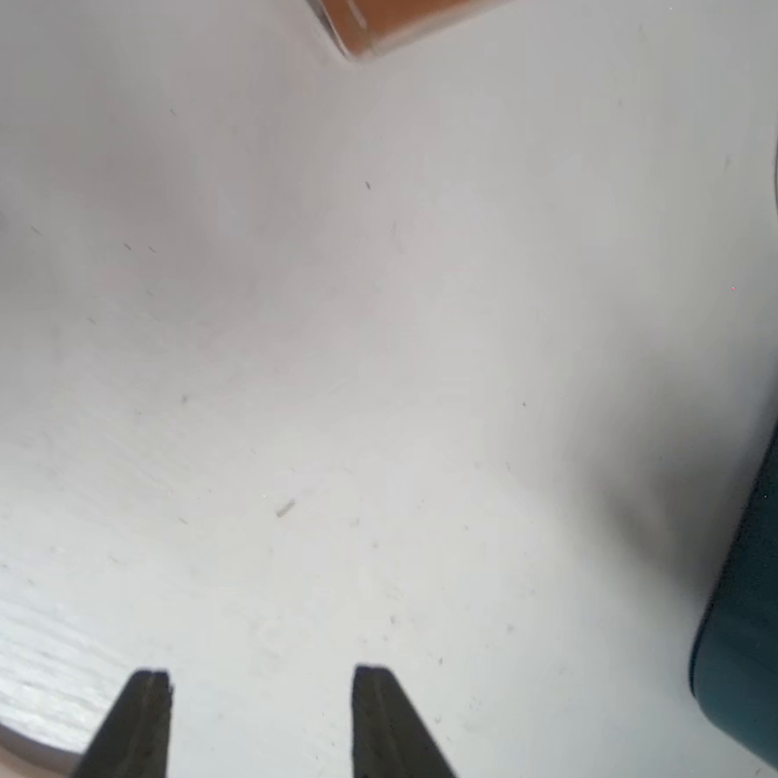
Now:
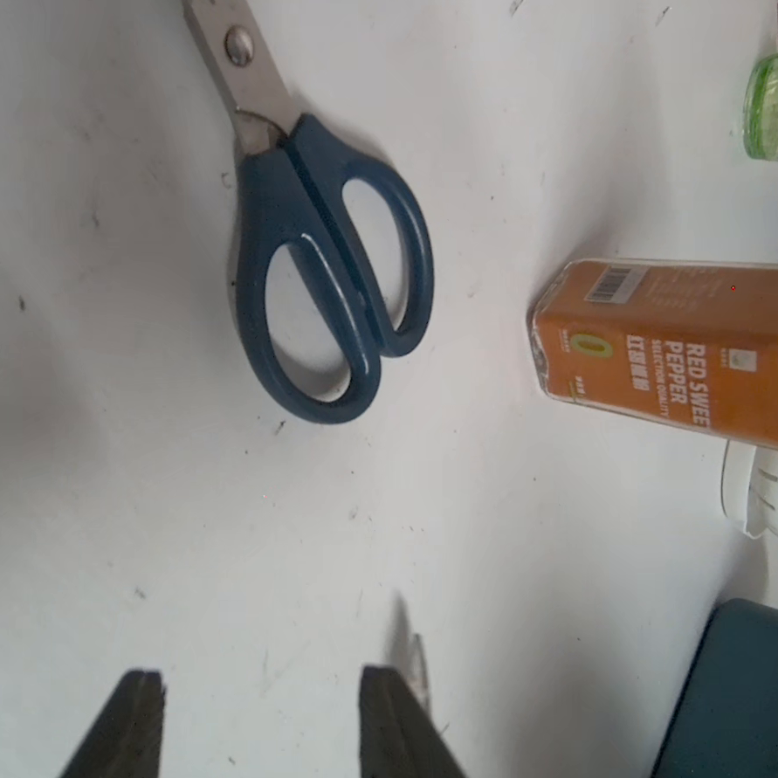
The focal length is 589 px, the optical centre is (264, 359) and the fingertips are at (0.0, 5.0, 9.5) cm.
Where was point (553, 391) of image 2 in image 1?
[349, 49]
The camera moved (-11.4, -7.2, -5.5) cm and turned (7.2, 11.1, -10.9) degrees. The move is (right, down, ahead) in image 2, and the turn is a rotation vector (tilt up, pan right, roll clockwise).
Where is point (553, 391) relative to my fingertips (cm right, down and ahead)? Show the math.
In image 1: (349, 49)
Lens distortion: small
Corrected for the turn = (349, 49) rotated by (-7.2, -11.1, 10.9) degrees = (280, 151)
Disparity in x = 280 - 553 = -273 px
Pixels from centre = 280 - 264 = 16 px
Depth = (focal length × move right - pixels from centre × move ahead) / disparity = (589 × (-11.4) - 16 × (-5.5)) / (-273) = (-6714.6 - (-88)) / (-273) = -6626.6 / (-273) = 24.3 cm
Right of the camera = (x - centre x) × depth / focal length = (553 - 264) × 24.3 / 589 = 11.9 cm
Down from the camera = (y - centre y) × depth / focal length = (391 - 359) × 24.3 / 589 = 1.3 cm
Offset = (right, down, depth) - fingertips = (11.9, 1.3, 24.3) - (0.0, 5.0, 9.5) = (11.9, -3.7, 14.8) cm
Between the fingers? no
